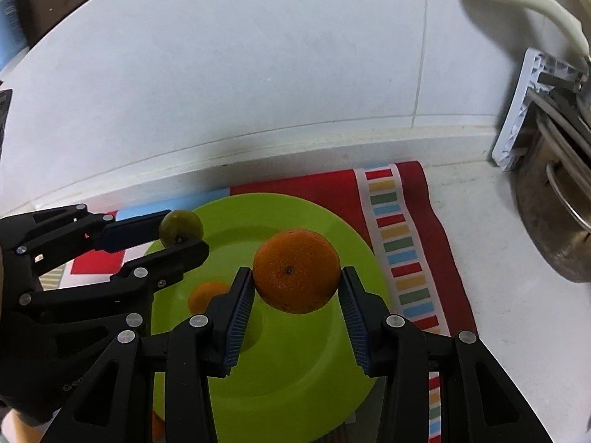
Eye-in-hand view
Is the smaller orange at <205, 292> closer to the image's left edge than to its right edge?
(A) yes
(B) no
A
Once the picture is given a quarter turn to the right, is the green fruit at <179, 225> positioned higher or lower than the large orange at <296, 268>?
(A) higher
(B) lower
A
To move the green fruit at <179, 225> off the picture by the shortest route, should it be slid left or right?
(A) right
(B) left
B
Would the smaller orange at <205, 292> need a longer hook than the large orange at <296, 268> to pull it in to the camera?
(A) no
(B) yes
B
Ranked by vertical place in the image, with rank 1 nearest the top edge, which of the smaller orange at <205, 292> or the green fruit at <179, 225> has the lower-numbered rank?
(A) the green fruit
(B) the smaller orange
A
When handing tools across in bottom-to-top image order, which of the smaller orange at <205, 292> or the green fruit at <179, 225> passes over first?
(A) the green fruit
(B) the smaller orange
B
